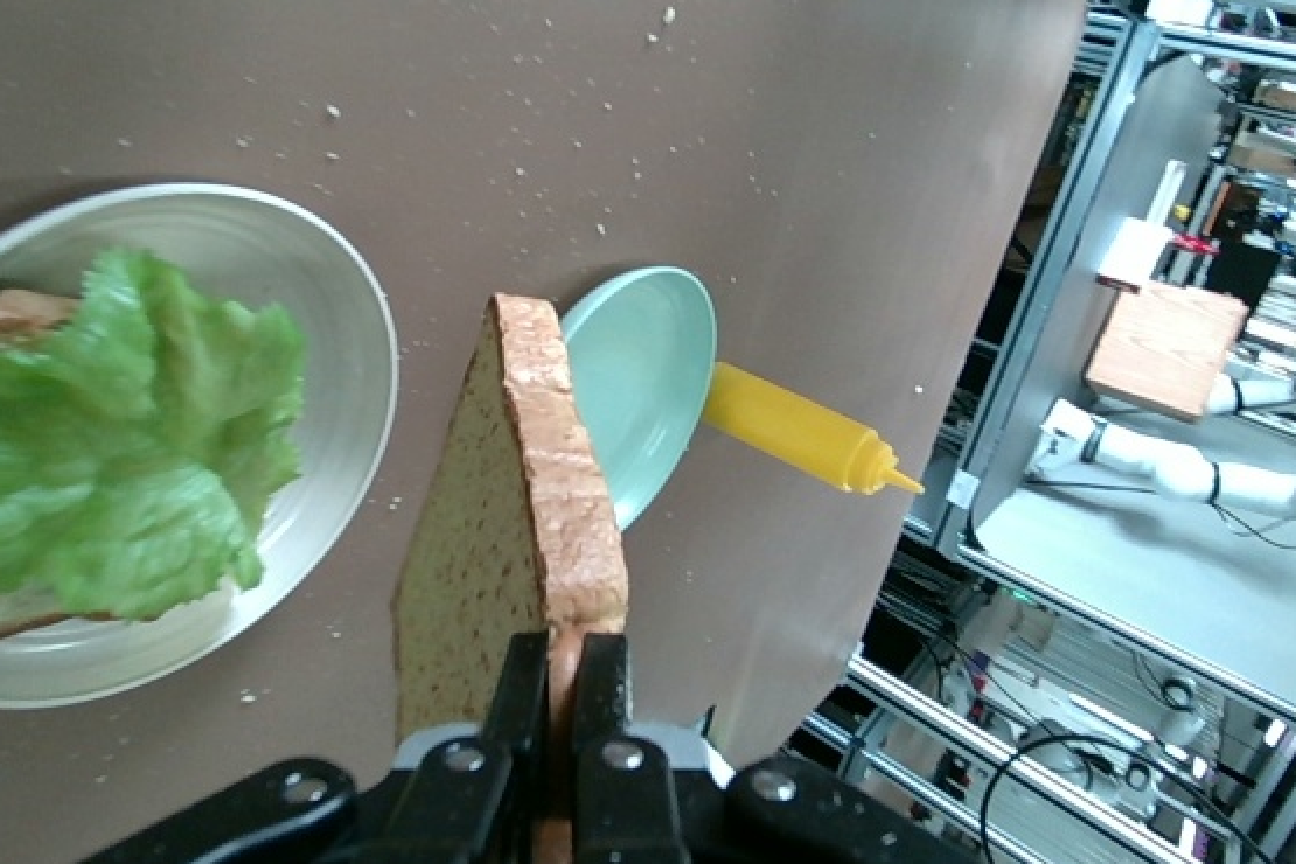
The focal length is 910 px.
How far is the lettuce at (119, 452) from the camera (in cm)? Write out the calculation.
Physical size: about 12.0 cm
Edge pixels: (63, 607), (184, 275)
Size in the image = sqrt((184 - 63)^2 + (607 - 275)^2) = 353 px
Distance = focal length * physical size / size in the image = 910 * 12.0 / 353 = 30.9 cm
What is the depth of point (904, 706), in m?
1.654
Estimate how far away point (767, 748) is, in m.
1.370
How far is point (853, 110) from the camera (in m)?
0.756
